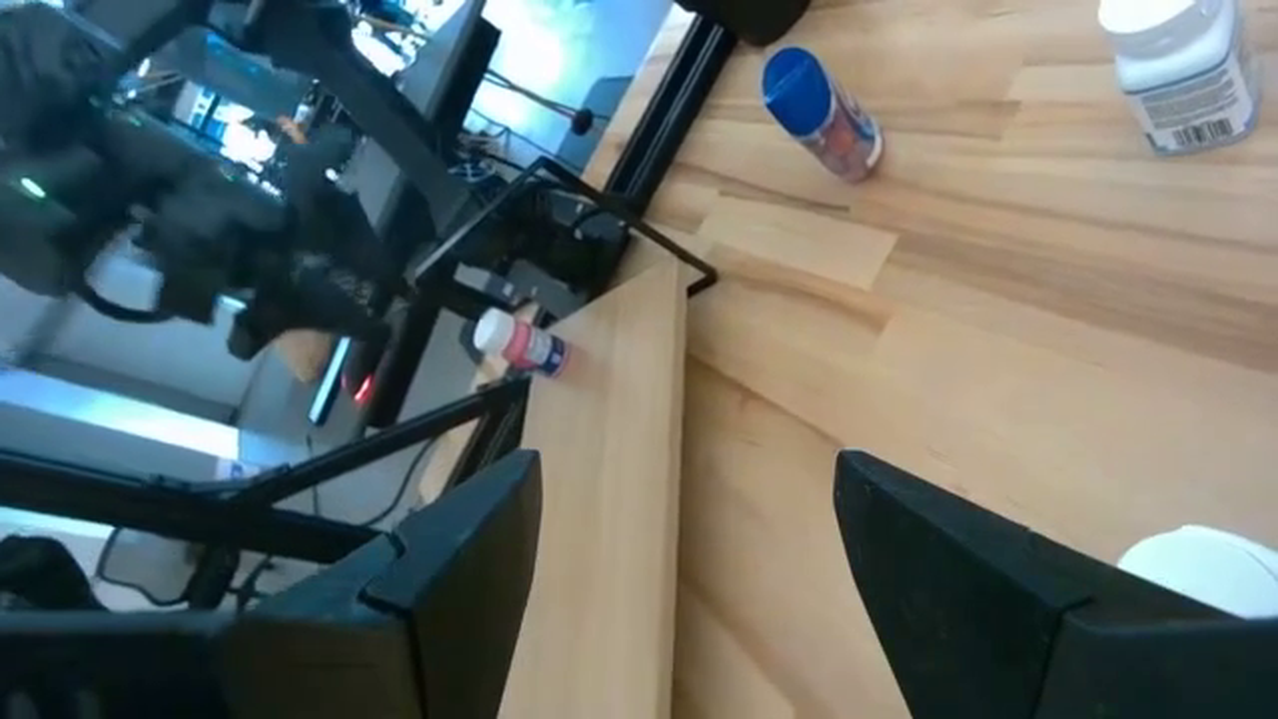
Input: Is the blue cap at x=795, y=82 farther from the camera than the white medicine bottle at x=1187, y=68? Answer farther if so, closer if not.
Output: farther
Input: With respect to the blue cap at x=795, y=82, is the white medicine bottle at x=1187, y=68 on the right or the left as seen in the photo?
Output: right
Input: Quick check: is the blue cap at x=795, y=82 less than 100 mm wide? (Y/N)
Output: Y
